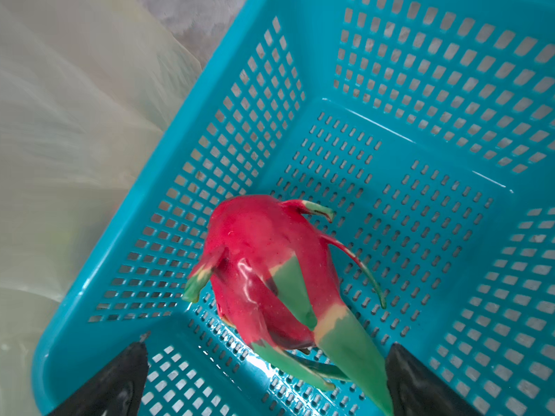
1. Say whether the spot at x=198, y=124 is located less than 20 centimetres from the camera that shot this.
Yep.
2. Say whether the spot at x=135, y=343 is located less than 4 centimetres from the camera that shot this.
Nope.
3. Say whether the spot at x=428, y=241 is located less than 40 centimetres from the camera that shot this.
Yep.
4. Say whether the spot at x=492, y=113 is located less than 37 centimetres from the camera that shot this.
Yep.
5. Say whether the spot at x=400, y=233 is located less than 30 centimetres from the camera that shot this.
Yep.
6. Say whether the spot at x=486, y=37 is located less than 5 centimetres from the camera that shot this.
Nope.
